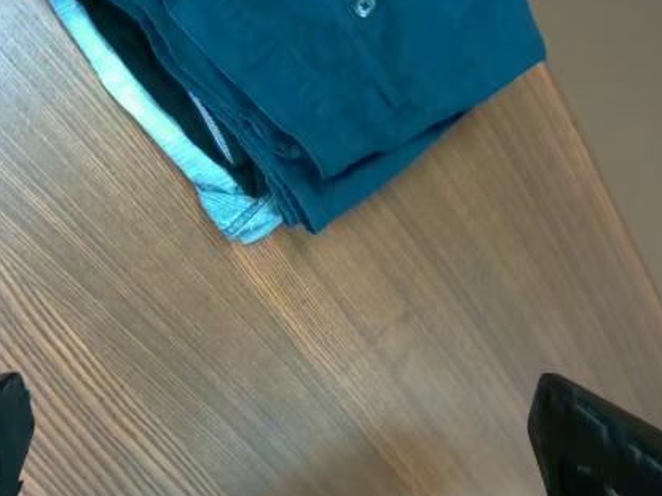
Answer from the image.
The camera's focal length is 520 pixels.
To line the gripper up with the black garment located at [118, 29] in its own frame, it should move 110 millimeters to the left and 33 millimeters up.
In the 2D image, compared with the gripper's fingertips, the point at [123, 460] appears lower.
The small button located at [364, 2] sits 325 millimeters from the gripper's fingertips.
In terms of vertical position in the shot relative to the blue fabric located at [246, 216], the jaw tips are further down.
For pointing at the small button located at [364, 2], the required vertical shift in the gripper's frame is up.
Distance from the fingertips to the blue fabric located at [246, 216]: 282 millimeters.
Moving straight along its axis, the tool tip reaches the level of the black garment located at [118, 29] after 289 millimeters.
